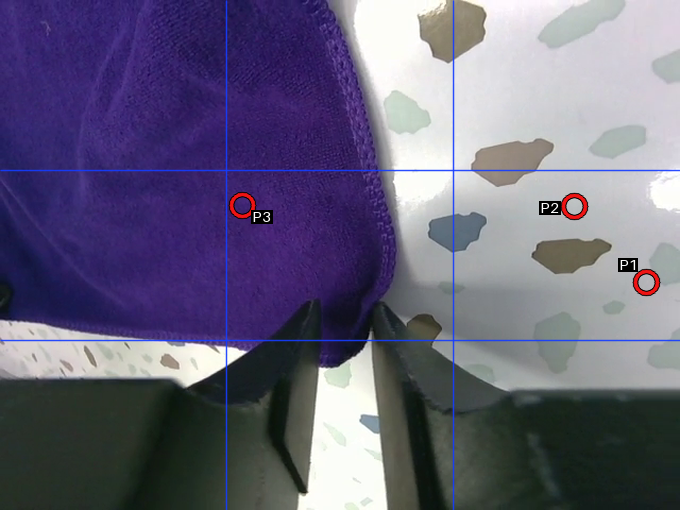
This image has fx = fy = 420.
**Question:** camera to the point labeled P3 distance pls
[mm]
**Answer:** Approx. 163 millimeters.

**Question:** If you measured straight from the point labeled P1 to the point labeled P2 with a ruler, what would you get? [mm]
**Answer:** Approx. 27 millimeters.

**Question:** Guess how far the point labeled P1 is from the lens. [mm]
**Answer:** Approx. 109 millimeters.

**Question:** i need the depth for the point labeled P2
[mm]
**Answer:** Approx. 110 millimeters.

